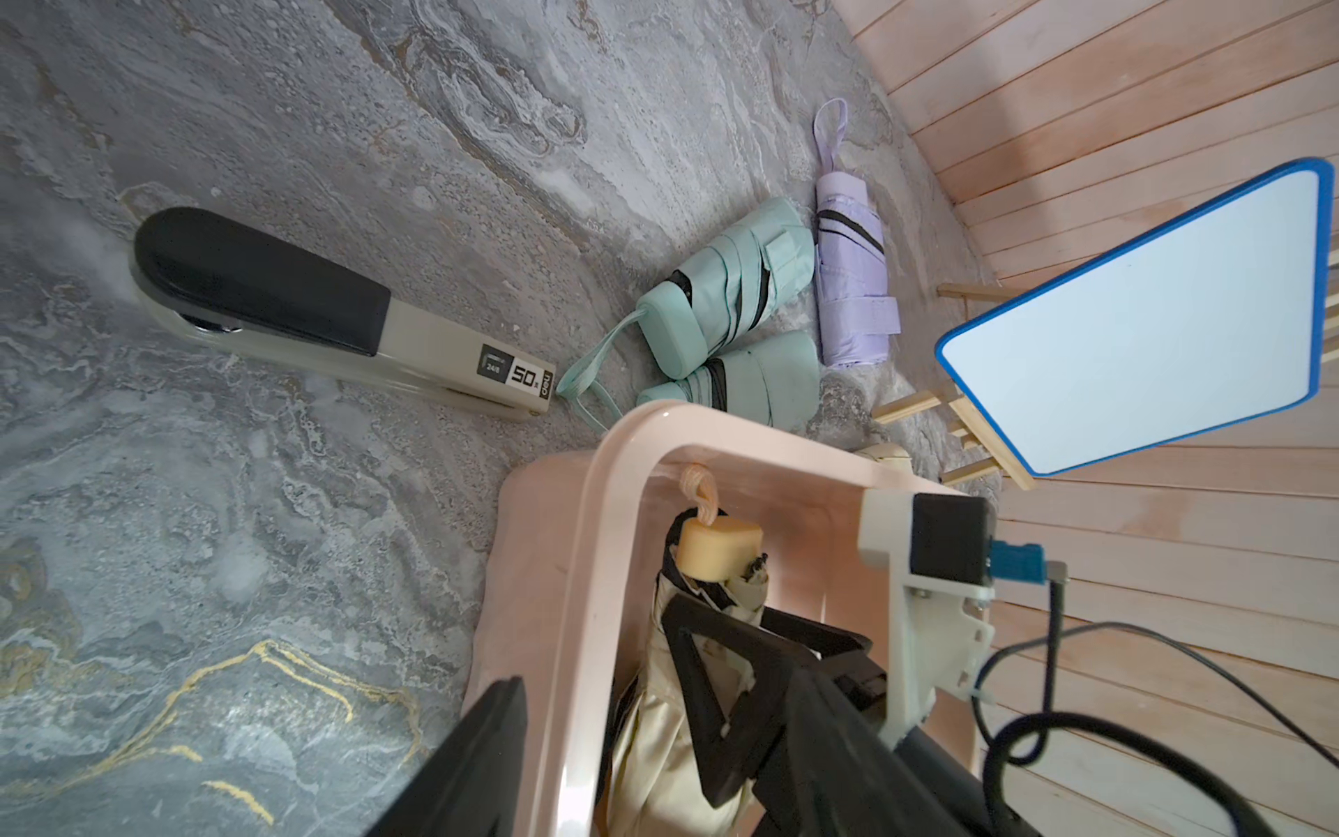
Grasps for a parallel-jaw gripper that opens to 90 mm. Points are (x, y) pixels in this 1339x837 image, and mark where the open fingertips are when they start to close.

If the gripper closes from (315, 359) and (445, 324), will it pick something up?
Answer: No

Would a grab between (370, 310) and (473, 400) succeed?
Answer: No

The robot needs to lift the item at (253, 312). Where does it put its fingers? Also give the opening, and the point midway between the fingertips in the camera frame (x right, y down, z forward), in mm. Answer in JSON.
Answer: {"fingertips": [[368, 403], [400, 280]], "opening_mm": 50, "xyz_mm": [-114, -34, 195]}

